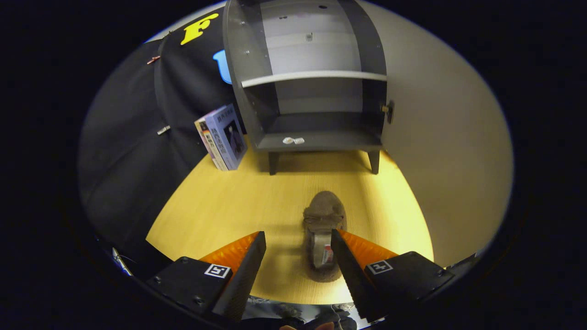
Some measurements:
<question>Let me check the distance from pixel x=270, y=200 to pixel x=307, y=58. Give it in centimeters.</question>
<answer>58.9</answer>
<question>Let me check the distance from pixel x=362, y=168 to pixel x=372, y=107. Give it in centimeters.</question>
<answer>22.6</answer>
<question>Let me check the distance from pixel x=203, y=247 to pixel x=195, y=101. Give it in centimeters.</question>
<answer>82.2</answer>
<question>Quick one: pixel x=195, y=101 or pixel x=362, y=168, which is farther out from the camera?</question>
<answer>pixel x=195, y=101</answer>
<question>Pixel x=203, y=247 and pixel x=372, y=107: how much farther off is the second one (centimeters)?</question>
<answer>11.4</answer>
<question>What's the camera's distance to pixel x=407, y=130 (centimeters)?</question>
<answer>21.6</answer>
<question>Range to pixel x=270, y=200 (centimeters)?</question>
<answer>38.5</answer>
<question>Tell me the distance from the viewpoint to pixel x=307, y=58. Give it in centimeters.</question>
<answer>41.4</answer>
